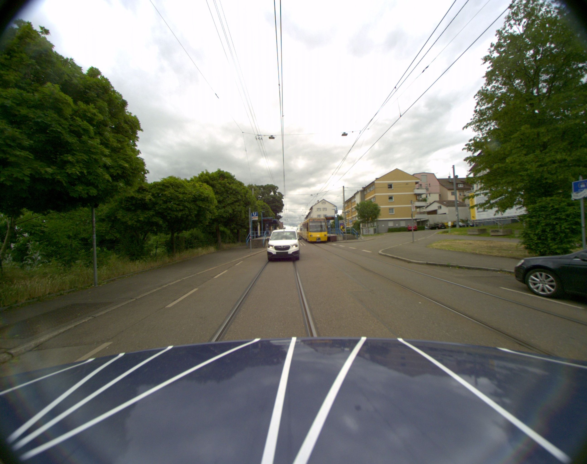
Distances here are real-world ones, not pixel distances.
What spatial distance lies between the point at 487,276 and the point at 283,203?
5474cm

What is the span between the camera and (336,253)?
1568 centimetres

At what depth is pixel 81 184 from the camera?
459 cm

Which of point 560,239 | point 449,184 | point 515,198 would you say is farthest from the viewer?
point 449,184

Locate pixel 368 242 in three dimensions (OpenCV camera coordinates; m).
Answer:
(8.84, 0.97, 24.72)

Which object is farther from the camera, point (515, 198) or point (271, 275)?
point (515, 198)

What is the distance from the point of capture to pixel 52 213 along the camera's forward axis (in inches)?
193

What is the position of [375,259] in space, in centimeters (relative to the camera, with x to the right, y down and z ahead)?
(463, 147, 1186)

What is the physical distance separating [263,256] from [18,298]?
11.1 metres

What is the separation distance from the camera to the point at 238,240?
28.2m

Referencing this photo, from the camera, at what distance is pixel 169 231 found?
11.5 m

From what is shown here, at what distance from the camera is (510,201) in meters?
9.50

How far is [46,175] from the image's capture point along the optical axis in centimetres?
390

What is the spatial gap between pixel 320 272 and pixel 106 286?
306 inches

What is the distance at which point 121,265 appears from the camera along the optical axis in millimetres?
9204

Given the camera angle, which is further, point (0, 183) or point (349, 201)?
point (349, 201)

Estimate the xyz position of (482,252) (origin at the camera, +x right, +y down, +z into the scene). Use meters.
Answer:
(10.64, 1.03, 11.67)

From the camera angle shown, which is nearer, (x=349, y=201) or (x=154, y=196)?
(x=154, y=196)

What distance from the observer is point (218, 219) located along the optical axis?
16907 mm

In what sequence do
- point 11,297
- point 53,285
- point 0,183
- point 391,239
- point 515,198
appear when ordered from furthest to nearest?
point 391,239
point 515,198
point 53,285
point 11,297
point 0,183

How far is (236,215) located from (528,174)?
1703 centimetres

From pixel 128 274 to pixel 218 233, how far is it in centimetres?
1174

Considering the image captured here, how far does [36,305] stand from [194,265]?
632 centimetres
